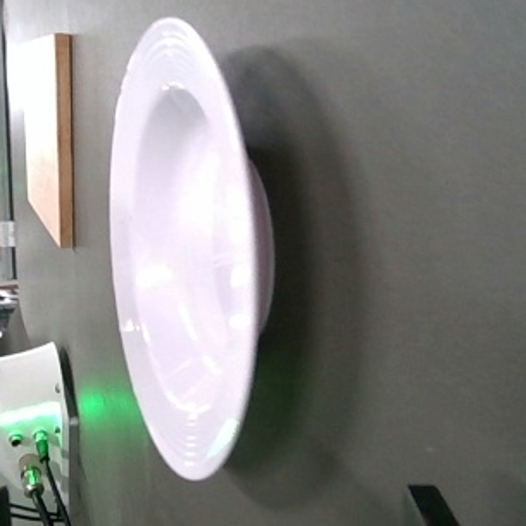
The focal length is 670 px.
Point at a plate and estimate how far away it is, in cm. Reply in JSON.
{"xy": [192, 257], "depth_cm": 36.8}
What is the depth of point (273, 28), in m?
0.280
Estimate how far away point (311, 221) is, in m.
0.261
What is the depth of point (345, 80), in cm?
23.4
